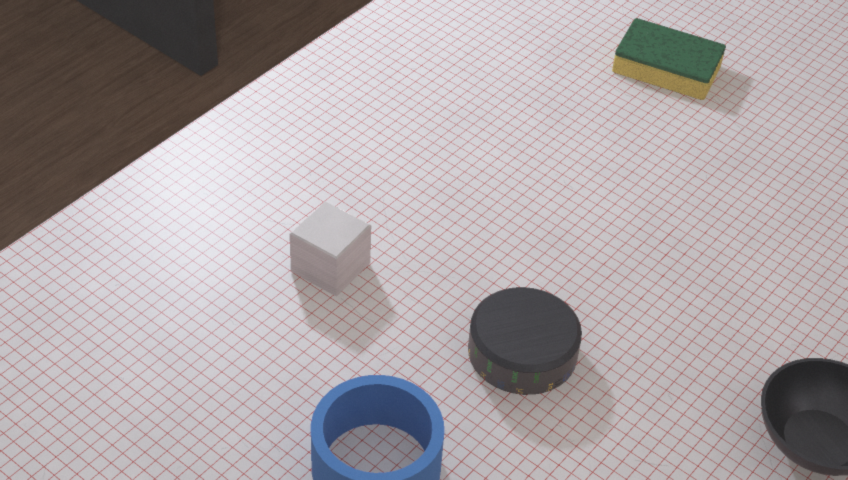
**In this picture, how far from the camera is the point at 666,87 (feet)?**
4.3

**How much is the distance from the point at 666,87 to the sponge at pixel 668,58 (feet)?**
0.1

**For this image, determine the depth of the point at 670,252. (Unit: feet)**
3.8

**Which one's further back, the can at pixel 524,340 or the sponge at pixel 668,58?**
sponge

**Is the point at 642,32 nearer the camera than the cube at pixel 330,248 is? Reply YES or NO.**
NO

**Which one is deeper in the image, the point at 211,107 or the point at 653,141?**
point at 211,107

